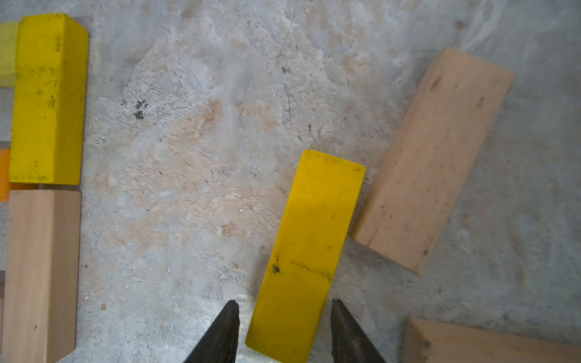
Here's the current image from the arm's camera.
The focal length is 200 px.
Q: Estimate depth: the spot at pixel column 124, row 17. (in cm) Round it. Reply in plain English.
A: The distance between the lens and the spot at pixel column 124, row 17 is 13 cm.
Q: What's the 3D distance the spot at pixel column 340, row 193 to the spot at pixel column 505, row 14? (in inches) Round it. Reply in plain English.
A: Straight-line distance, the spot at pixel column 340, row 193 to the spot at pixel column 505, row 14: 5 in.
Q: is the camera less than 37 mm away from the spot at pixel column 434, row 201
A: no
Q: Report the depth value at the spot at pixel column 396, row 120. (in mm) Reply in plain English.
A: The spot at pixel column 396, row 120 appears at a camera distance of 106 mm.
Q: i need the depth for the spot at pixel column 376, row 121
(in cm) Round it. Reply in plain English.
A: The distance between the lens and the spot at pixel column 376, row 121 is 11 cm.
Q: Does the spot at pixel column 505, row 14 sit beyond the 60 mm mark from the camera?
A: yes
